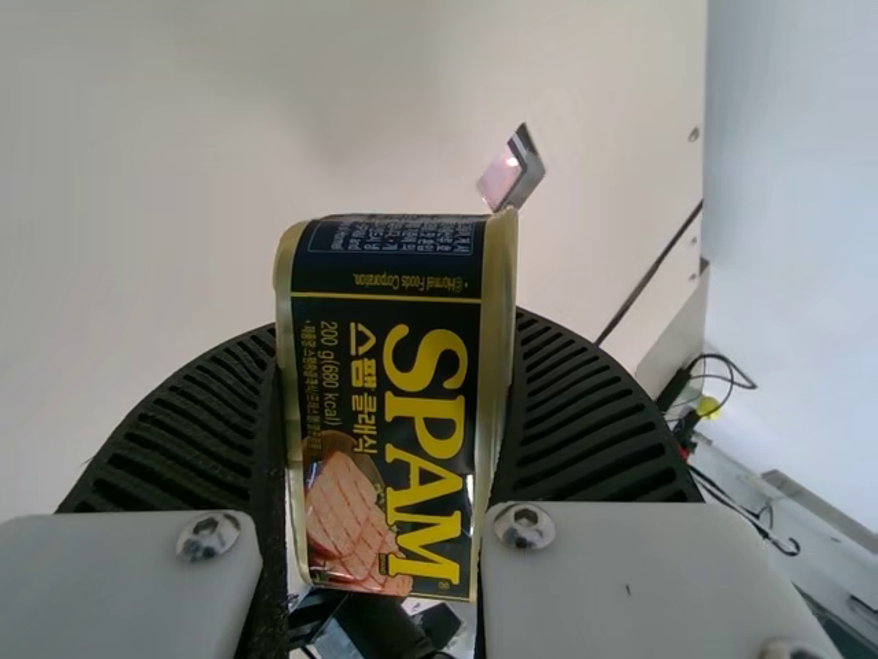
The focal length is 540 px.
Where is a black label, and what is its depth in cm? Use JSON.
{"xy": [365, 313], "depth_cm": 10.4}
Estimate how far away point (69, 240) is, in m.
0.191
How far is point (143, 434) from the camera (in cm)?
8.9
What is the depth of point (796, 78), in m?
0.488
